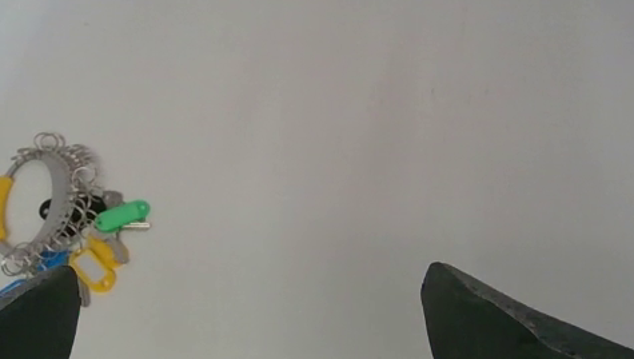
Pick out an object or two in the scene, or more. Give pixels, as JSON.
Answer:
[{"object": "keyring", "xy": [34, 202]}]

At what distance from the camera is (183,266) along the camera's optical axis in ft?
1.53

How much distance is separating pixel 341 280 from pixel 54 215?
26.6 centimetres

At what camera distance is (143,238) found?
484 millimetres

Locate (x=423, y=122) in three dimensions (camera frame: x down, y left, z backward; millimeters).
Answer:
(-52, -95, -541)

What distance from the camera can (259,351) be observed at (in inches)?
16.50

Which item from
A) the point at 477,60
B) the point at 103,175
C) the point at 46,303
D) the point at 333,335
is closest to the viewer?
the point at 46,303

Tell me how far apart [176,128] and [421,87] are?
0.24 metres

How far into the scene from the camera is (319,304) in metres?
0.44

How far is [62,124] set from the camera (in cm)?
56.9

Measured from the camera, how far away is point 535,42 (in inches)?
23.25

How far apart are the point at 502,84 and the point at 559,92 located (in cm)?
5.0

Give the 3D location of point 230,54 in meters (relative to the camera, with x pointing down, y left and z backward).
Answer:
(-0.133, 0.094, -0.613)

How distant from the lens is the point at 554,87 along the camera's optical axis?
1.820ft

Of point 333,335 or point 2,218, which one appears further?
point 2,218

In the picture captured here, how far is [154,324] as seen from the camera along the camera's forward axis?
43.5 cm

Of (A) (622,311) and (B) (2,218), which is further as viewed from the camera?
(B) (2,218)

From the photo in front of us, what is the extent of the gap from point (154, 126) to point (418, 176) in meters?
0.26
